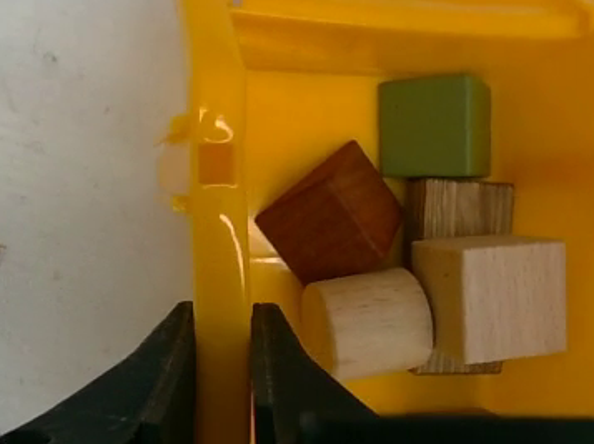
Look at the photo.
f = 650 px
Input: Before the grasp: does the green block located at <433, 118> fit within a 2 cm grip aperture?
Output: nope
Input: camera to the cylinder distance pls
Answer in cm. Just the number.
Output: 17.5
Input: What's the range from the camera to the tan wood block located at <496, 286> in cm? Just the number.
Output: 17.3
